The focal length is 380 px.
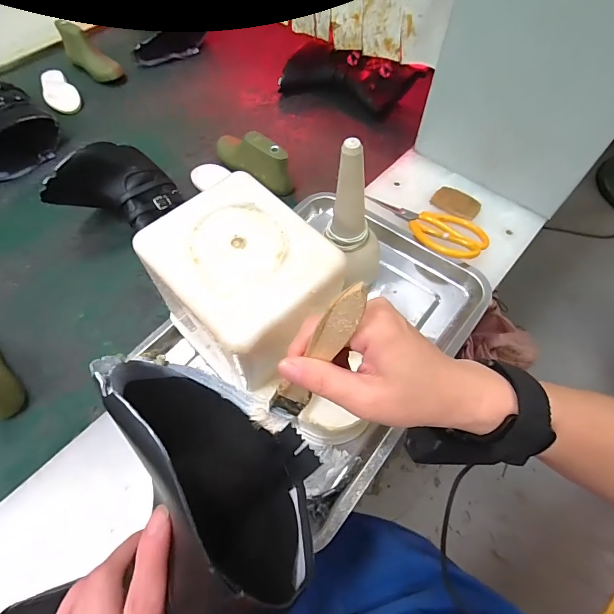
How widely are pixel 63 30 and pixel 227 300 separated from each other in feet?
3.014

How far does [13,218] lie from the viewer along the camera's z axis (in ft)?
2.125

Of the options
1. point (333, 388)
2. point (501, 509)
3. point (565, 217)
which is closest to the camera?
point (333, 388)

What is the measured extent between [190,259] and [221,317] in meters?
0.060

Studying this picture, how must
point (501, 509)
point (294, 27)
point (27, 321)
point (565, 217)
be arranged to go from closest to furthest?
point (27, 321) < point (294, 27) < point (501, 509) < point (565, 217)

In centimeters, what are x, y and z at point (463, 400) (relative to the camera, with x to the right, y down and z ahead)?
(8.8, 5.3, 21.1)

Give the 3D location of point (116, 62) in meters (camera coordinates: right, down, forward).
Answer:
(-0.422, -0.542, 0.834)

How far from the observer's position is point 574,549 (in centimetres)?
96.5

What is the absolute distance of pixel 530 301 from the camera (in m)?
1.607

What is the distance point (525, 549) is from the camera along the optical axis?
3.345 ft

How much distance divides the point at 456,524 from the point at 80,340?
43.41 inches

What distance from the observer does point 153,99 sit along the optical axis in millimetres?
826

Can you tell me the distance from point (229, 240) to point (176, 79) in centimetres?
74.1

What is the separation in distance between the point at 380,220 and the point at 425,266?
3.55 inches

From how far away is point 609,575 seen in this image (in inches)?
36.18

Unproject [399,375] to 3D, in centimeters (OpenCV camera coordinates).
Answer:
(5.0, 3.7, 20.4)

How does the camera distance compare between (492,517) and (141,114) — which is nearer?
(141,114)

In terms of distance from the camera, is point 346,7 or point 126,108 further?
point 126,108

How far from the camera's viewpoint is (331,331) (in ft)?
0.652

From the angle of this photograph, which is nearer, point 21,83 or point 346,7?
point 346,7

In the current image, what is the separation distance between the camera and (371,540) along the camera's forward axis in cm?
40.7

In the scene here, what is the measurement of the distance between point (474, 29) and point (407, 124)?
0.178 metres

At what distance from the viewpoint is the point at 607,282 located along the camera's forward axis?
5.278 feet
